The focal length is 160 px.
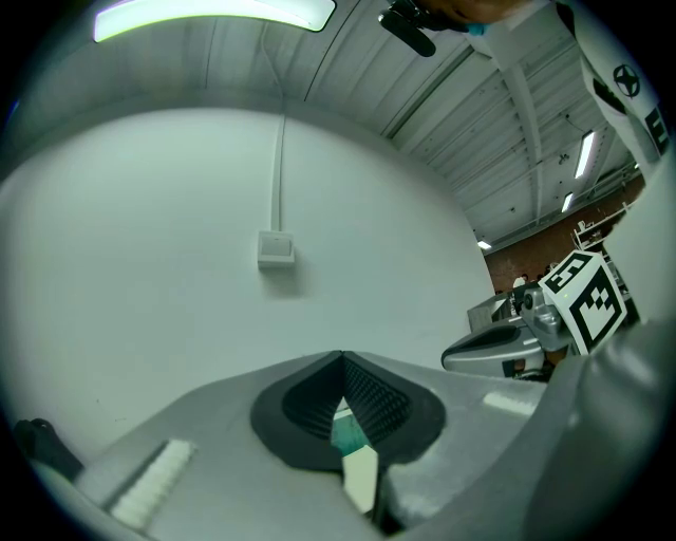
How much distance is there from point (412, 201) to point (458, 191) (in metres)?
1.869

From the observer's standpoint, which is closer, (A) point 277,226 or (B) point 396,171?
(A) point 277,226

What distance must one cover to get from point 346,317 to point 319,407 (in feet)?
1.189

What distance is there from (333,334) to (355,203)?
1.605 feet

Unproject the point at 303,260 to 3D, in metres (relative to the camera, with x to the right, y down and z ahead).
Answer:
(-0.097, -0.032, 0.424)

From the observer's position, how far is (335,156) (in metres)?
0.663

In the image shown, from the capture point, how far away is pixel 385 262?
571 millimetres

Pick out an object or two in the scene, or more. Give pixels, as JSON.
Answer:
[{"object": "box", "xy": [357, 465]}]

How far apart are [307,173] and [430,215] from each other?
821 mm

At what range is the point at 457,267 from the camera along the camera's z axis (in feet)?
2.953

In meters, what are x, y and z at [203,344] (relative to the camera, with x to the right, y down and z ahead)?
(-0.282, 0.151, 0.254)

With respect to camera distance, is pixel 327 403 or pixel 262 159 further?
pixel 262 159

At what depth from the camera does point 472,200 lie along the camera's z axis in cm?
208.4

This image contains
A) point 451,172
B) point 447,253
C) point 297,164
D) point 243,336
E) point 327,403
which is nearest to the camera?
point 327,403

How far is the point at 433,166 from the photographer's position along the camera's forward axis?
1.504 m

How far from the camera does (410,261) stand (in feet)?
2.132

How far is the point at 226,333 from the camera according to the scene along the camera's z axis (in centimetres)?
28.5

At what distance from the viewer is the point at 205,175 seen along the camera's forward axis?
35.5 cm
